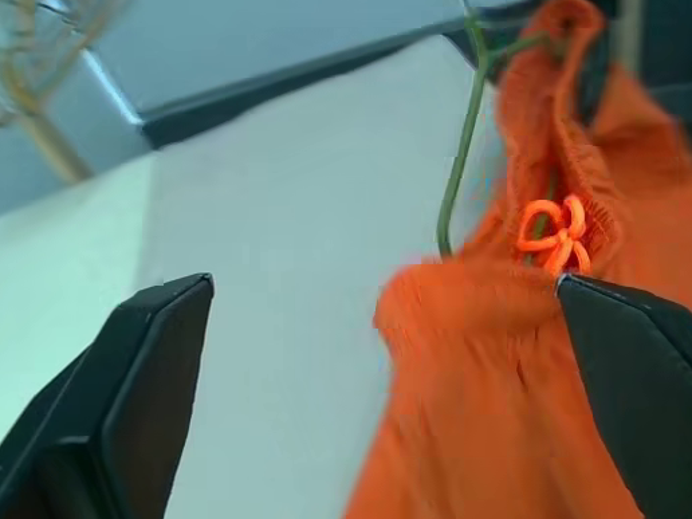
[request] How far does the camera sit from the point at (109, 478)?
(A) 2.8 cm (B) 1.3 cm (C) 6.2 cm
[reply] C
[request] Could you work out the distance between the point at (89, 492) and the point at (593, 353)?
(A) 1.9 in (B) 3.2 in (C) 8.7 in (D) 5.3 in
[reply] B
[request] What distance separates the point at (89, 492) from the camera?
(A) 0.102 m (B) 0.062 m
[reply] B
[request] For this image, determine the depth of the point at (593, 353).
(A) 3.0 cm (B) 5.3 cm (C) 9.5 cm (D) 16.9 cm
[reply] C
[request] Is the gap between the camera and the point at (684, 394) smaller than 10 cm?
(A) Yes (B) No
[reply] A
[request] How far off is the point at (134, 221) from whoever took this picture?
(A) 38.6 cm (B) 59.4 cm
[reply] B
